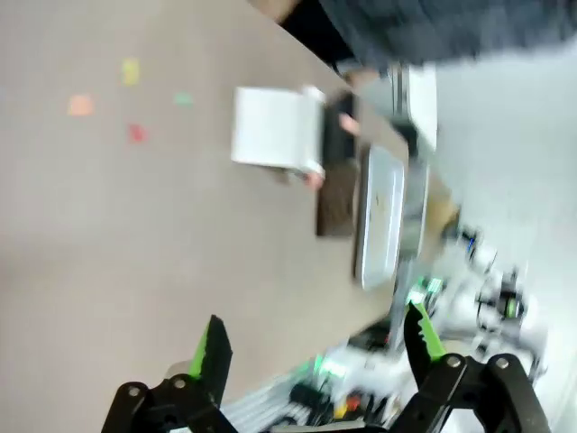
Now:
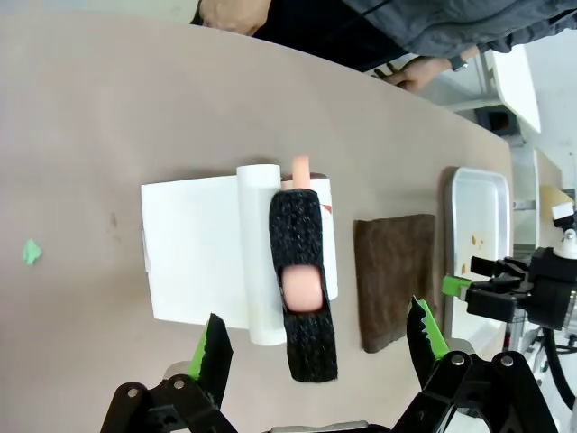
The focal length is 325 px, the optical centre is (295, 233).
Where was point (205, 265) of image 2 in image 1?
[278, 132]
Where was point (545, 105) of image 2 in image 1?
[444, 135]
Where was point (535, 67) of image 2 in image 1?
[442, 99]
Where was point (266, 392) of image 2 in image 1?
[269, 240]
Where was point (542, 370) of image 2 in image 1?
hidden
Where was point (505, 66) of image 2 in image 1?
[417, 90]
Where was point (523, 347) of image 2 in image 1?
[402, 331]
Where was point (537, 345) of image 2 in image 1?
hidden
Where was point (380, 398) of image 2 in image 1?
[320, 285]
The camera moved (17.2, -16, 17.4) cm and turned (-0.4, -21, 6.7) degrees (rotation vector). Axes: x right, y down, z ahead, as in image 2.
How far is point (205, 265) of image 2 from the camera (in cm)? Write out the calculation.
Same point in image 1: (278, 132)
Lens distortion: small
With the camera's turn undone = (278, 132) rotated by (0.4, 21, -6.7) degrees = (388, 121)
Shift in x = 388 - 205 = 183 px
Pixels from centre = 388 - 295 = 93 px
Depth = (focal length * move right - pixels from centre * move ahead) / shift = (325 * 17.2 - 93 * 17.4) / 183 = (5590 - 1618.2) / 183 = 3971.8 / 183 = 21.7 cm
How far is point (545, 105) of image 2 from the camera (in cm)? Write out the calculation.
Same point in image 1: (444, 135)
Lens distortion: too large to triangulate
Depth by eye ~ 299.8 cm
